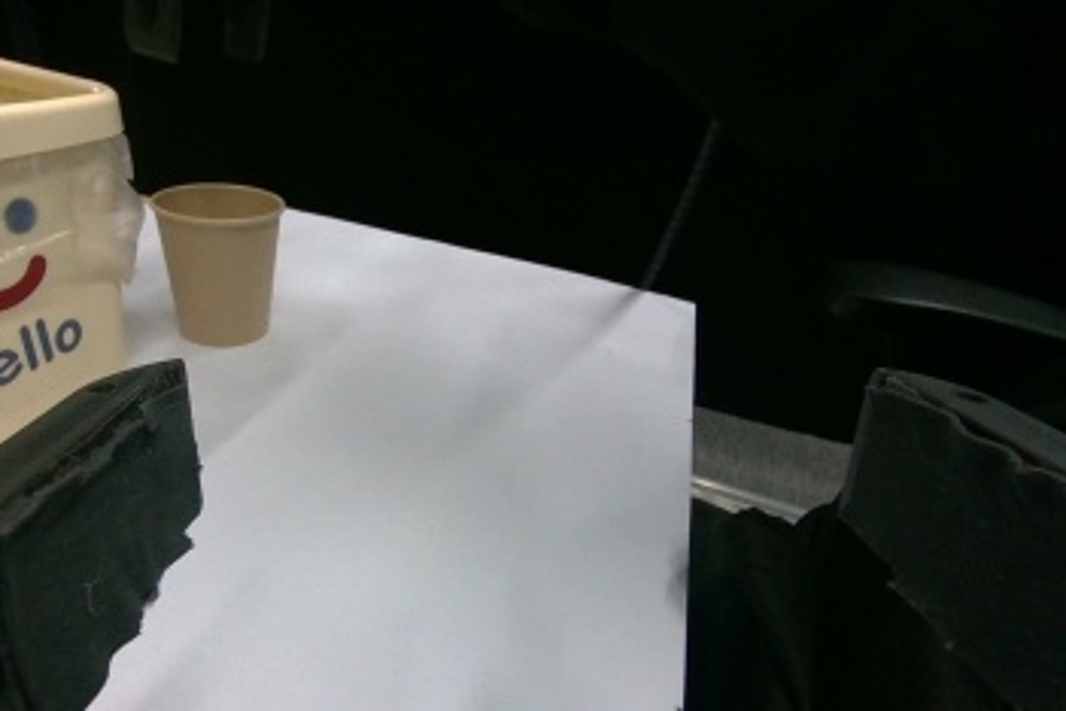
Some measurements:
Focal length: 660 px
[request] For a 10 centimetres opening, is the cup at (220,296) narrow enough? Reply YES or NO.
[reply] YES
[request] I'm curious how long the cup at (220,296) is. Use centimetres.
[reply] 10.2 centimetres
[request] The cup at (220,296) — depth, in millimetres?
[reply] 377 millimetres
